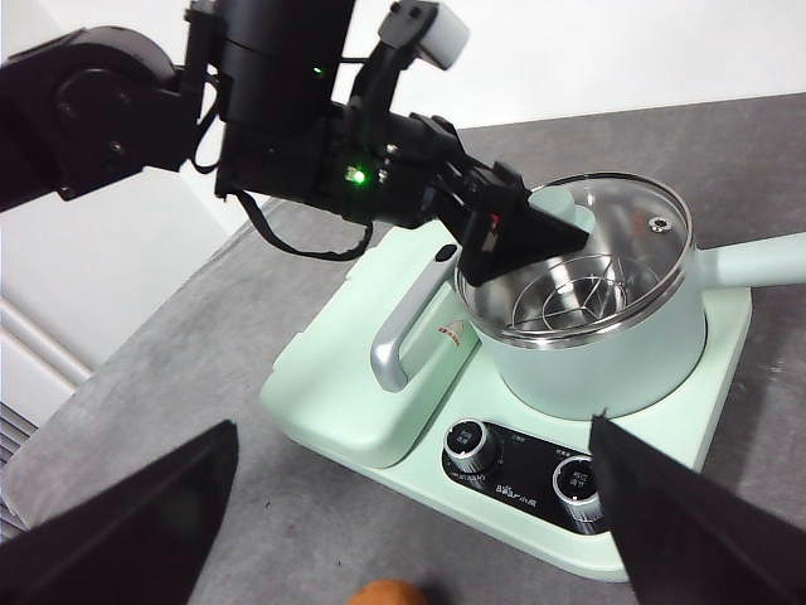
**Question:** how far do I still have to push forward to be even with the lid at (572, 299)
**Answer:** around 10.0 inches

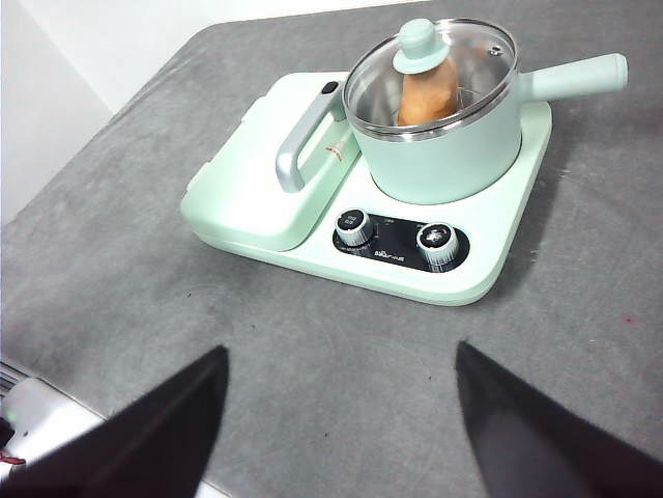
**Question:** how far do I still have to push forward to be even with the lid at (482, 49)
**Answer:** around 13.5 inches

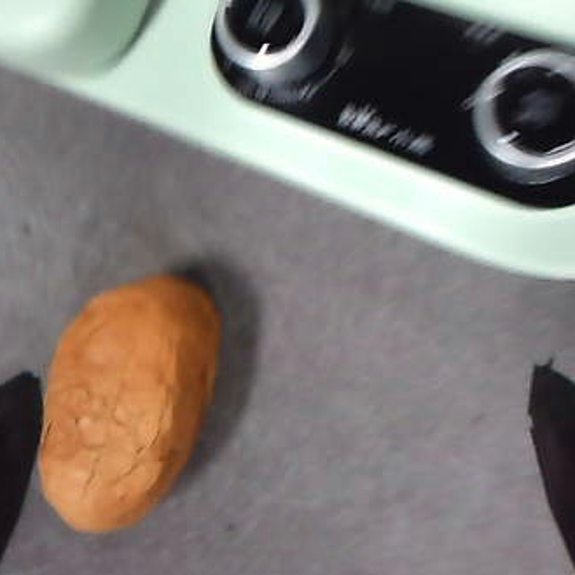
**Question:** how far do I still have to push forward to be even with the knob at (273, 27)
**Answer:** around 5.4 inches

